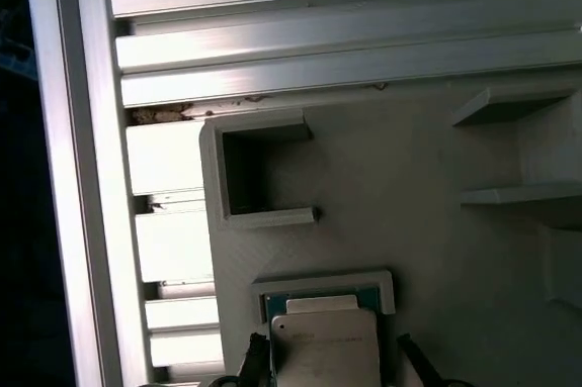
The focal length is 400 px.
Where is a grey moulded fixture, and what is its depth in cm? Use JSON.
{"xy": [244, 148], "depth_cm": 16.0}
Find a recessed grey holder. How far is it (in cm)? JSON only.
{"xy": [548, 117], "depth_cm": 14.3}
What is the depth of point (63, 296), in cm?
102.7
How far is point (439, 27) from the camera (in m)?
0.173
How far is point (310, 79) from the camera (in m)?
0.176
